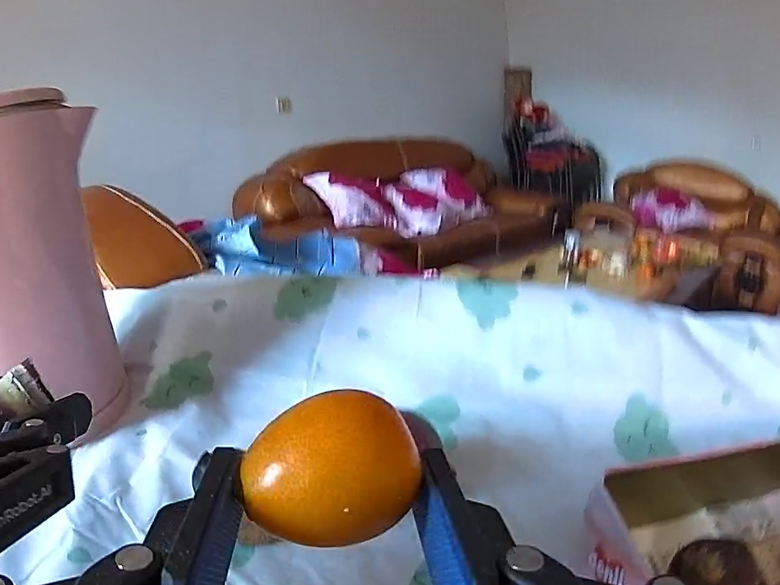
If the picture were flipped upside down, would the orange fruit located at (331, 480) be above the pink kettle located at (6, 250)?
Yes
Trimming the picture strip by strip from its bottom, does the pink kettle located at (6, 250) survive longer than the orange fruit located at (331, 480)?
Yes
Starting your eye at the pink kettle located at (6, 250) in the image and moving it to the orange fruit located at (331, 480), does your gaze move right or left?
Right
If a second camera were placed far out along the first camera's view direction, facing back at it, which object would it see as closer, the pink kettle located at (6, 250) or the orange fruit located at (331, 480)?
The pink kettle
Suppose someone rolled the pink kettle located at (6, 250) directly at the orange fruit located at (331, 480). Would it head toward the right or left of the photo?
Right
